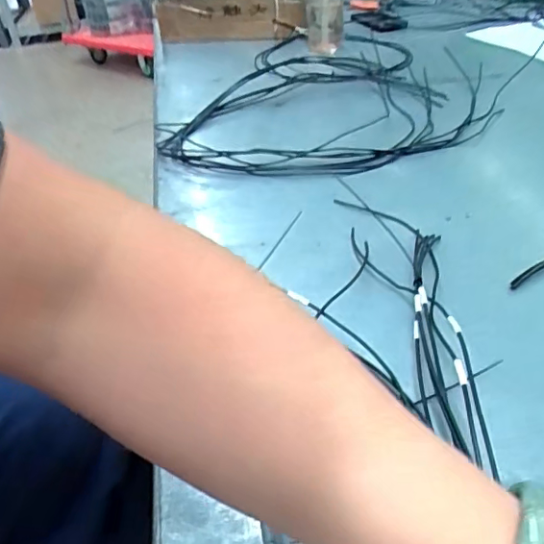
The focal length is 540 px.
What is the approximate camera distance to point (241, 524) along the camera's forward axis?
0.315m

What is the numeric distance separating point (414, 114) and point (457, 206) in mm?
310

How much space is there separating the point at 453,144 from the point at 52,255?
0.668m

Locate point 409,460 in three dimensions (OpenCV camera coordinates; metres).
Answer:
(0.048, 0.065, 0.186)

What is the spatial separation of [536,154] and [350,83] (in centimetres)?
37.2

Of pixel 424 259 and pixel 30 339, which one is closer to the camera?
pixel 30 339

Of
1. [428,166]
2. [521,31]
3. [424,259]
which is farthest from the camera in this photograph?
[521,31]

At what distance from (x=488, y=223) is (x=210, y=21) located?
838 millimetres

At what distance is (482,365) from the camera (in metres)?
0.401

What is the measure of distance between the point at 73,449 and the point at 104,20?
234.6cm

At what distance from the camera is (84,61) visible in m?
2.555

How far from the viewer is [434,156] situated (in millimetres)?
716

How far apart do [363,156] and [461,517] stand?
0.565 m

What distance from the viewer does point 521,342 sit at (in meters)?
0.426

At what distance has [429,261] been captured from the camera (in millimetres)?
495

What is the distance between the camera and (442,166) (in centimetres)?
69.0

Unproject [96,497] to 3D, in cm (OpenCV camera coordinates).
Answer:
(-11.8, 15.2, 36.4)

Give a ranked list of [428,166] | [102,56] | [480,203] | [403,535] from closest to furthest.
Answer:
[403,535] < [480,203] < [428,166] < [102,56]

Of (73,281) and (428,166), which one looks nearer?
(73,281)

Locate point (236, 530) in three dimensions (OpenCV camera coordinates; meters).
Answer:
(-0.020, 0.149, 0.312)

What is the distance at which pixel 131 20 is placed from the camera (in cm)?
220.1

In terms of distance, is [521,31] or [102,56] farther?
[102,56]

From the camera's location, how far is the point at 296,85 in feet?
2.980
